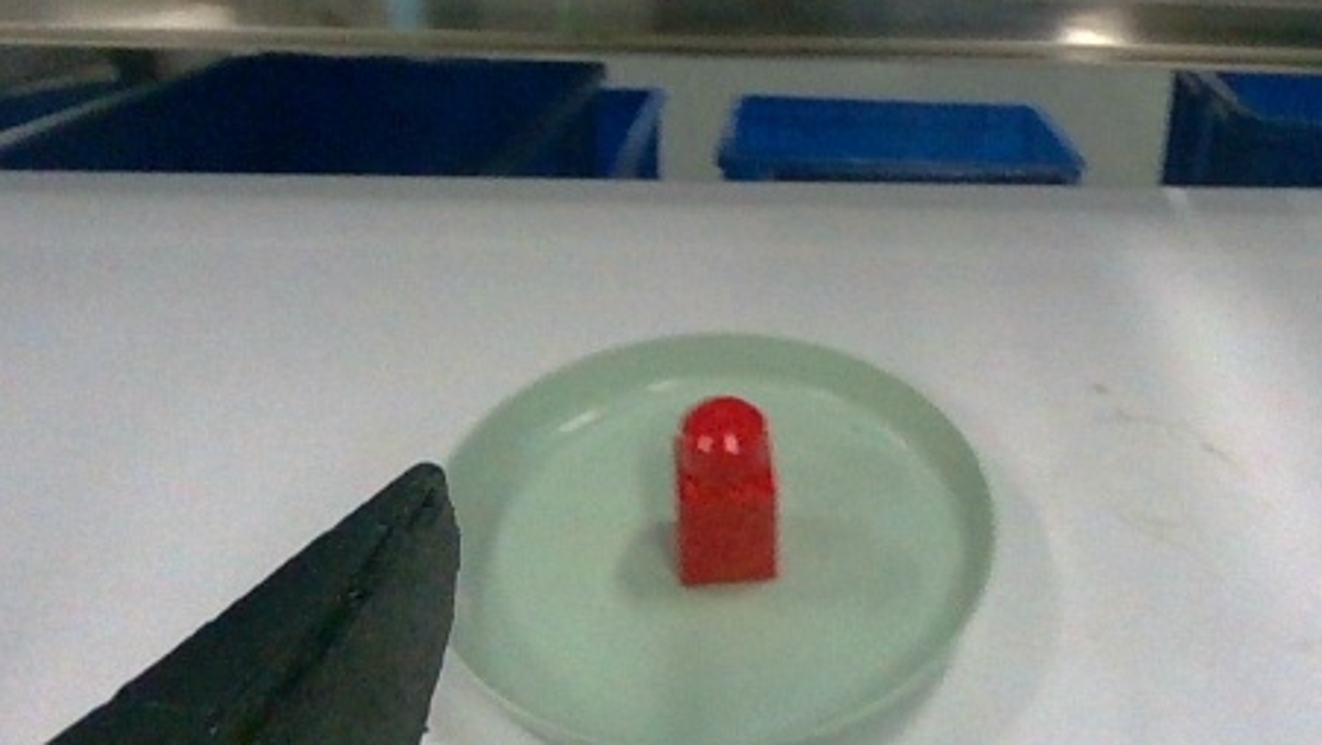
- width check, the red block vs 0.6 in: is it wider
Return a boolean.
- true
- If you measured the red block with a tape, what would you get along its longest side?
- approx. 2 in
